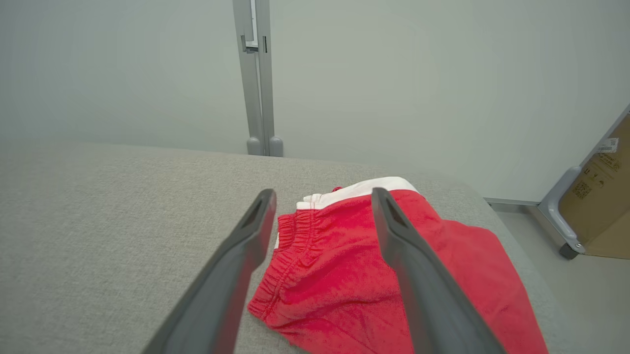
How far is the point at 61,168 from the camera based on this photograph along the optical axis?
33.2cm

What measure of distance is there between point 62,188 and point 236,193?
225 mm

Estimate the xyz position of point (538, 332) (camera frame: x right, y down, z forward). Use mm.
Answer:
(187, 132, 192)

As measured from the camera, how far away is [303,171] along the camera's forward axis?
14.41 inches

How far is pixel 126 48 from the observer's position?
0.535m

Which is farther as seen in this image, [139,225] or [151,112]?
[151,112]

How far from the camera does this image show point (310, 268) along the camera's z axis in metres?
0.169

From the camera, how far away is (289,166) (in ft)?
1.219

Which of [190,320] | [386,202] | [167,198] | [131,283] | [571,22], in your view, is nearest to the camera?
[190,320]

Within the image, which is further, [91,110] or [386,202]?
[91,110]

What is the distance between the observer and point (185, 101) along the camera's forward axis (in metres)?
0.615

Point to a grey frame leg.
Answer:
[553,208]

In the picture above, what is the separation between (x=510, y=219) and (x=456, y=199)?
0.596 metres

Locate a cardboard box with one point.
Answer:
[605,206]

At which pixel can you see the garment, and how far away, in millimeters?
(334, 275), 168 millimeters

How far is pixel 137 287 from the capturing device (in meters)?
0.210

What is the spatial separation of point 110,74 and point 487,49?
87.3cm

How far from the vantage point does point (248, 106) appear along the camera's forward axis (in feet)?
2.061

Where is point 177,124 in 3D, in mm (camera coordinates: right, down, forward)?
(-373, -140, 652)

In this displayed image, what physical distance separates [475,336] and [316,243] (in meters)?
0.143
